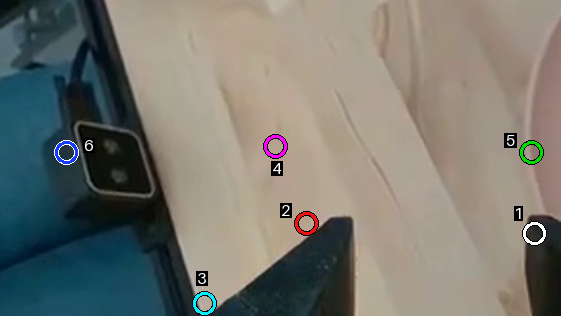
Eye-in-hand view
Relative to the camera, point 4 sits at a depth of 33.8 centimeters.
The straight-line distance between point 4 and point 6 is 10.4 centimeters.
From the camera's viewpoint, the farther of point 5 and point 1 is point 5.
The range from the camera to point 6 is 34.0 centimeters.
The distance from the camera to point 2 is 32.0 centimeters.
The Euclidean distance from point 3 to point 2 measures 7.2 centimeters.
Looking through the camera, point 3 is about 34.5 centimeters away.
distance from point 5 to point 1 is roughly 16.0 centimeters
